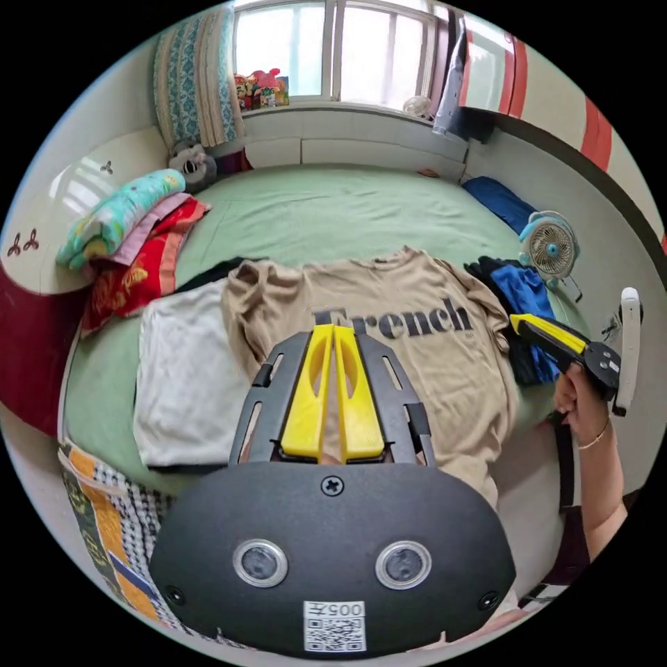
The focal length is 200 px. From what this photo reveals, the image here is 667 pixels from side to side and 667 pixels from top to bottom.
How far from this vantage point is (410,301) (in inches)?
17.18

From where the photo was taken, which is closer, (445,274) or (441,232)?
(445,274)

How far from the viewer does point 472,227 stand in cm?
67.6

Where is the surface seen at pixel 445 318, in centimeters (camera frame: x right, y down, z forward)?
(26.0, -4.4, 41.7)

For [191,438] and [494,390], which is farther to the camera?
[494,390]

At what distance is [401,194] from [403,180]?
293 millimetres

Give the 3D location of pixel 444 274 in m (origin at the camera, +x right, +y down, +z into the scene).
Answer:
(0.298, -0.174, 0.472)

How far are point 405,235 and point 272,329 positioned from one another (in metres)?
0.531

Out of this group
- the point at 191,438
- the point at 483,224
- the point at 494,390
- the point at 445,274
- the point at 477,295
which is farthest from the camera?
the point at 483,224

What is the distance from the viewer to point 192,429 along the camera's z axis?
0.243 meters

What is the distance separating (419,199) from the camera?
789 millimetres

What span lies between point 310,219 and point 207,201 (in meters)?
0.691

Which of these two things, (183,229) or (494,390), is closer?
(494,390)

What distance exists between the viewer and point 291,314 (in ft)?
1.270

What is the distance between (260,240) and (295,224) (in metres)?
0.133

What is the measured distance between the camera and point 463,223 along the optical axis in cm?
68.7

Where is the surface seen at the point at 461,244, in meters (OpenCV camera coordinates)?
(0.458, -0.336, 0.575)

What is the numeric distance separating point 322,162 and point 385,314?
138.6 centimetres

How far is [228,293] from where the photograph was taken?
0.317 m

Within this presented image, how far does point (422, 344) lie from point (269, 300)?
0.321 m

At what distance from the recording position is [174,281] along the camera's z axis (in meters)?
0.448

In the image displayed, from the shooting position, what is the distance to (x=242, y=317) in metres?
0.284

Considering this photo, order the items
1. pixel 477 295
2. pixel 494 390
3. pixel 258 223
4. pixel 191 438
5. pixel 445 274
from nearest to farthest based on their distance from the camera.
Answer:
pixel 191 438
pixel 494 390
pixel 477 295
pixel 445 274
pixel 258 223
